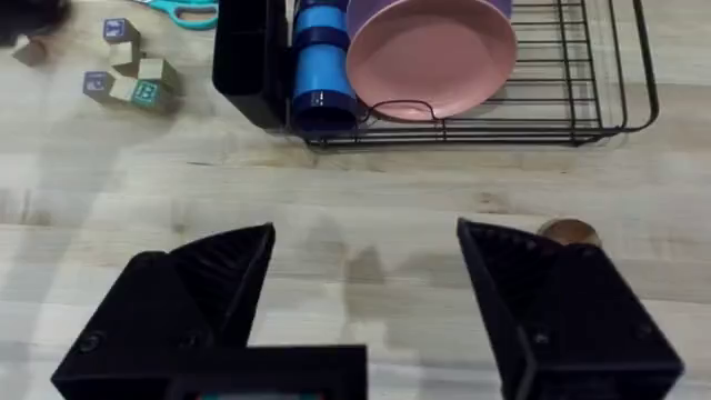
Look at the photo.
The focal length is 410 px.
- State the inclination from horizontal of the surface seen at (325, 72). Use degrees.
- 12 degrees
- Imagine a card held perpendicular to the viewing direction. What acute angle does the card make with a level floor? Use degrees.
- 12 degrees
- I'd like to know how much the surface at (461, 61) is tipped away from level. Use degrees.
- 73 degrees
